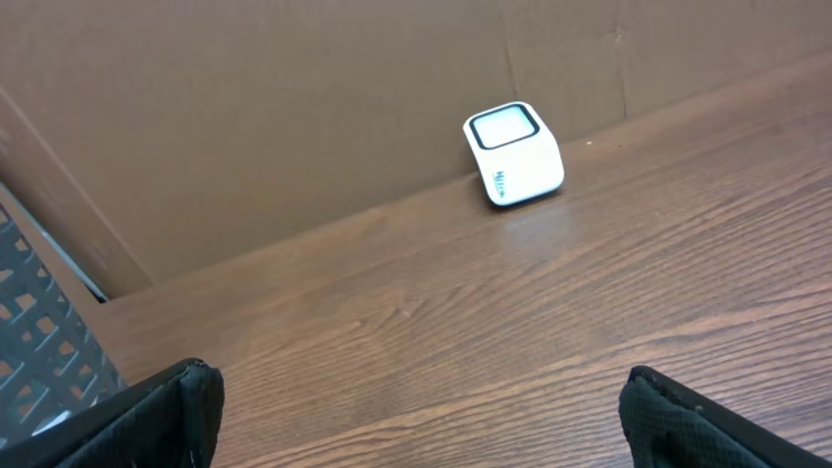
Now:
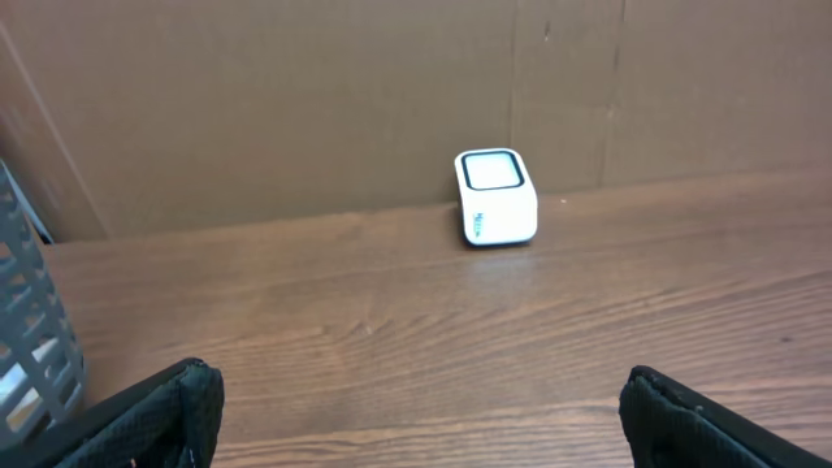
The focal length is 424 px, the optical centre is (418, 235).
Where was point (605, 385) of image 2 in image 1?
[674, 313]
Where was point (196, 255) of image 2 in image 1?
[232, 281]
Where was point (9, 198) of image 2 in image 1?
[23, 246]
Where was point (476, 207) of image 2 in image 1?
[494, 166]
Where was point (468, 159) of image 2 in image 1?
[476, 121]
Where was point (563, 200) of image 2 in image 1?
[589, 142]
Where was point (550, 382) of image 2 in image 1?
[609, 323]
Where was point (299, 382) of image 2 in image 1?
[343, 378]
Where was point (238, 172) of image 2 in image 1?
[256, 193]
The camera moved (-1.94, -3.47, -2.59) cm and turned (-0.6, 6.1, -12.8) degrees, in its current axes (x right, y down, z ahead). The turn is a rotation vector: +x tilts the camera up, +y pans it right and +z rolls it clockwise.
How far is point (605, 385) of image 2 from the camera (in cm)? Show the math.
Match in image 1: (674, 313)
Lens distortion: small
With the camera's turn undone = (674, 313) rotated by (0.6, -6.1, 12.8) degrees = (594, 351)
Disparity in y = 351 − 385 = -34 px
Pixels from centre = 351 − 235 = 116 px
Depth = (focal length × move down − pixels from centre × move ahead) / disparity = (424 × (-3.47) − 116 × (-2.59)) / (-34) = (-1471.28 − (-300.44)) / (-34) = -1170.84 / (-34) = 34.4 cm
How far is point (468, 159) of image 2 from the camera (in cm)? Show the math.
Match in image 1: (476, 121)
Lens distortion: small
With the camera's turn undone = (476, 121) rotated by (0.6, -6.1, 12.8) degrees = (455, 128)
Disparity in y = 128 − 159 = -31 px
Pixels from centre = 128 − 235 = -107 px
Depth = (focal length × move down − pixels from centre × move ahead) / disparity = (424 × (-3.47) − (-107) × (-2.59)) / (-31) = (-1471.28 − 277.13) / (-31) = -1748.41 / (-31) = 56.4 cm
